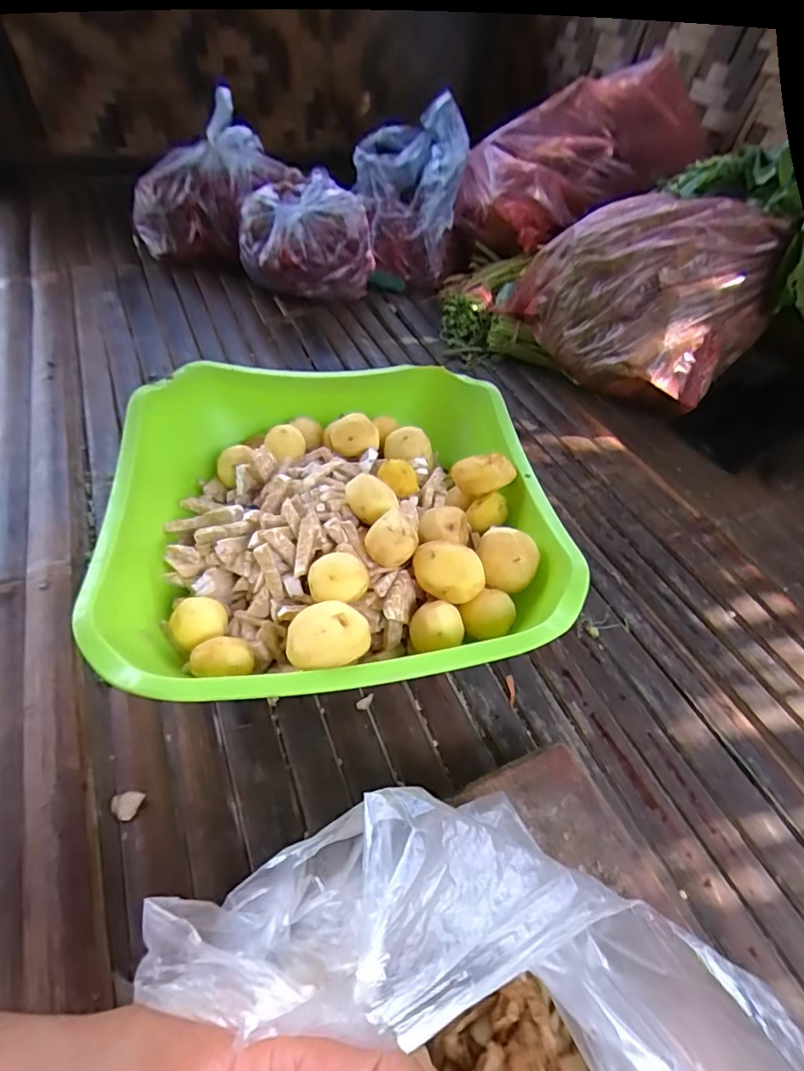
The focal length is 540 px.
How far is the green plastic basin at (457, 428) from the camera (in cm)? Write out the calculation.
Endpoints: (80, 586), (590, 583)
Physical size ≈ 36.4 cm
Size in the image = √((590 - 80)² + (586 - 583)²) = 510 px
Distance = focal length × physical size / size in the image = 540 × 36.4 / 510 = 38.5 cm
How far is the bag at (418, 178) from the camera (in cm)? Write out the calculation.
Endpoints: (436, 97), (436, 286)
Physical size ≈ 26.5 cm
Size in the image = 286 - 97 = 189 px
Distance = focal length × physical size / size in the image = 540 × 26.5 / 189 = 75.7 cm
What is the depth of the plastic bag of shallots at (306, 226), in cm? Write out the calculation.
Endpoints: (238, 234), (370, 234)
Physical size ≈ 16.5 cm
Size in the image = 370 - 238 = 132 px
Distance = focal length × physical size / size in the image = 540 × 16.5 / 132 = 67.5 cm
